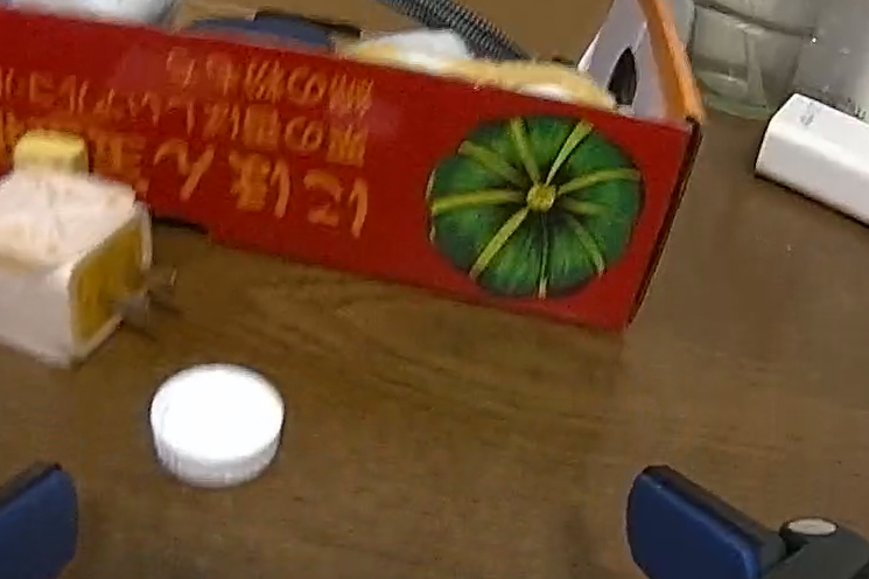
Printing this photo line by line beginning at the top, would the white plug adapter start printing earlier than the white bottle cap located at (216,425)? Yes
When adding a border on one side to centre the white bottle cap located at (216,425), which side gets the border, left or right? Left
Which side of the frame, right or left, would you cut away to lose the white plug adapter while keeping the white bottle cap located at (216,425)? Left
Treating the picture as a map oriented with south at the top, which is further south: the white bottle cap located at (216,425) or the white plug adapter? The white plug adapter
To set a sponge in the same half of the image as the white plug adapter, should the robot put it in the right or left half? Left
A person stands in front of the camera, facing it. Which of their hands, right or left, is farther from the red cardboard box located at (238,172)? Left
